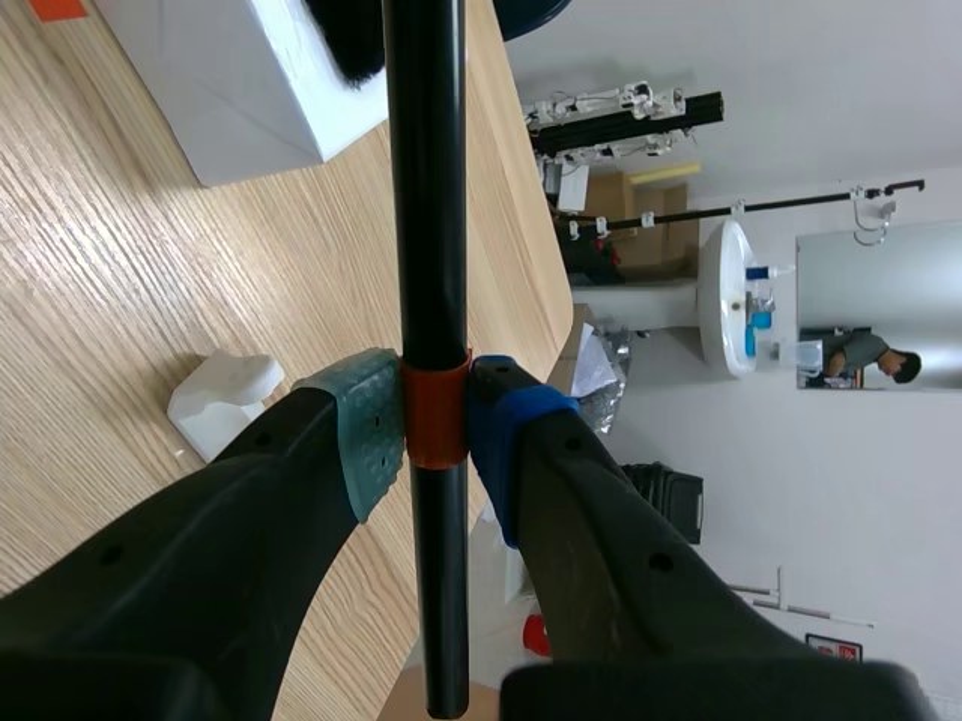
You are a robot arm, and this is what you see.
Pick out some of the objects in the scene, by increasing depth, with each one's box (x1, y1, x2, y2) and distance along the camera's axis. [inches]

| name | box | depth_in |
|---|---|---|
| white box | [96, 0, 388, 186] | 9.2 |
| black brush | [304, 0, 385, 87] | 9.6 |
| white plastic part | [167, 348, 284, 463] | 9.7 |
| white sink | [573, 219, 756, 377] | 79.6 |
| wall mirror | [797, 222, 962, 391] | 84.8 |
| cardboard box | [547, 303, 594, 395] | 84.9 |
| cardboard box | [586, 173, 699, 281] | 97.6 |

